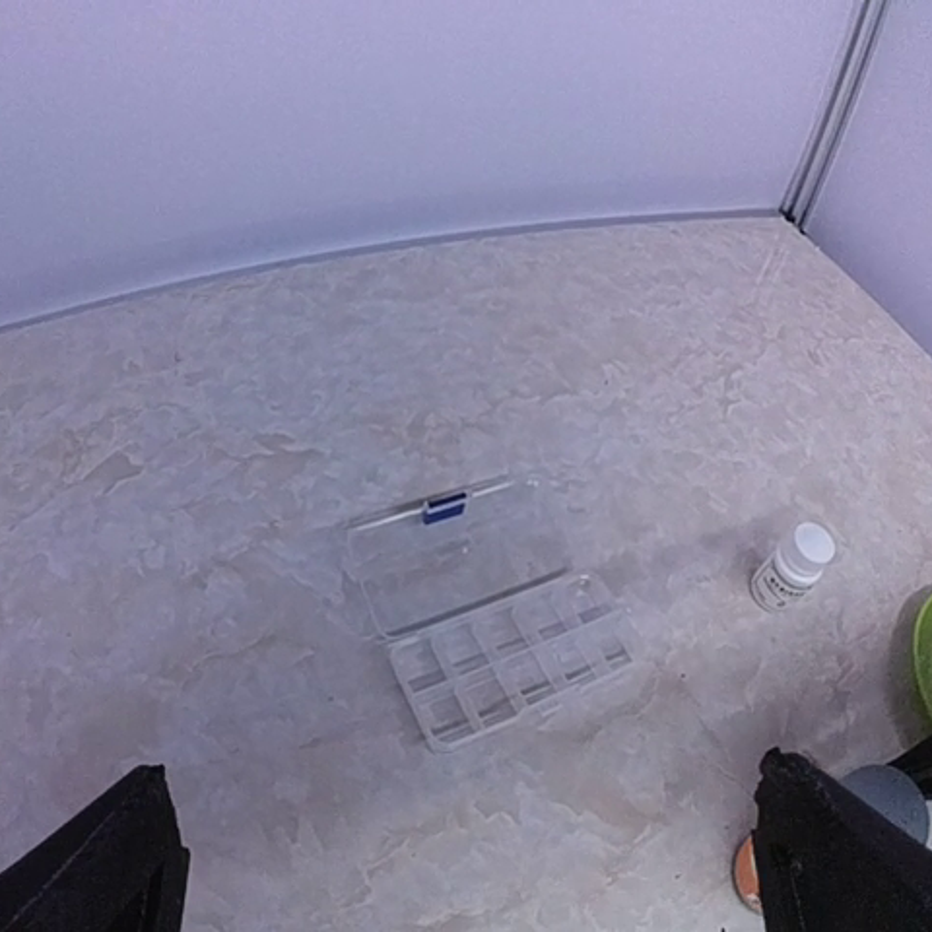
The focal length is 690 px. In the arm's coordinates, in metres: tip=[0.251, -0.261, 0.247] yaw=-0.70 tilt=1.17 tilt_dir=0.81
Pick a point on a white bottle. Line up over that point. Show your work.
White bottle: at (802, 554)
Going straight down, the gripper lands at: (406, 909)
Offset right in the picture ~ 0.220 m
Offset up in the picture ~ 0.170 m
Picture right, in the arm's axes = (cos(yaw), sin(yaw)) = (cos(-0.70), sin(-0.70)) = (0.765, -0.644)
Picture up, in the arm's axes = (-sin(yaw), cos(yaw)) = (0.644, 0.765)
Move = offset right * picture right + offset up * picture up = 0.220 * (0.765, -0.644) + 0.170 * (0.644, 0.765) = (0.278, -0.012) m
New position = tip + move = (0.251, -0.261) + (0.278, -0.012) = (0.529, -0.273) m
Length of the move = sqrt(0.278**2 + (-0.012)**2) = 0.278 m
Lined up to begin with (within 0.02 m)? 0.278 >= 0.02, so no
